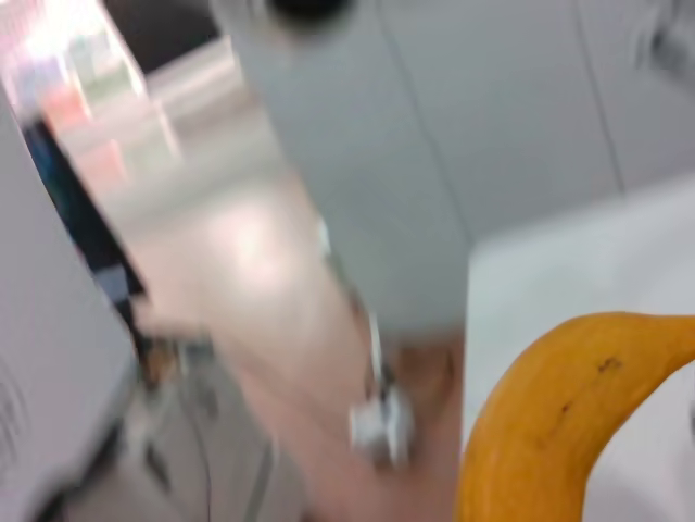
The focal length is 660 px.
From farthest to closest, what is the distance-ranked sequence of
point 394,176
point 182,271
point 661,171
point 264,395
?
point 182,271 → point 264,395 → point 394,176 → point 661,171

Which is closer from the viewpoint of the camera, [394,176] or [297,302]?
[394,176]

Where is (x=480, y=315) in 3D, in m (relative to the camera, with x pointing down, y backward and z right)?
(0.058, -0.724, 0.138)

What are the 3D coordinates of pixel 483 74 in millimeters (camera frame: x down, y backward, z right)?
(-371, -1301, 253)

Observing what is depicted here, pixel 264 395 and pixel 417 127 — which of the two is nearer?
pixel 417 127

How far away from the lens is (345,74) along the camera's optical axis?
4.554 ft

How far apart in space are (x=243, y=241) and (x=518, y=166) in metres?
1.753

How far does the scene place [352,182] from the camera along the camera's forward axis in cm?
156.5

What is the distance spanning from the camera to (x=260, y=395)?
2.091m

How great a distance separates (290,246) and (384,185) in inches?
51.14

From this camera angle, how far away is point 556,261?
0.758 metres

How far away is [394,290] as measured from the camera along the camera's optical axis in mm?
1745

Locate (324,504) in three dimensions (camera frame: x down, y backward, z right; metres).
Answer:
(0.582, -1.599, -0.074)

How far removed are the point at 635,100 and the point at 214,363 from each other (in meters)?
0.927

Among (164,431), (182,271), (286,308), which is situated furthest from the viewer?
(182,271)

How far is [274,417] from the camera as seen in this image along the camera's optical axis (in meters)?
1.978

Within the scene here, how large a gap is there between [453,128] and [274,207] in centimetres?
148.8

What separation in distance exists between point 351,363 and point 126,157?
1451 millimetres

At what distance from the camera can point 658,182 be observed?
1303 mm

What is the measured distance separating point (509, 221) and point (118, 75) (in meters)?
1.799

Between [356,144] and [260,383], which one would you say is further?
[260,383]

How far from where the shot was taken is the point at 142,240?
2998 mm

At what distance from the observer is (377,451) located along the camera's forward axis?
1.645 m
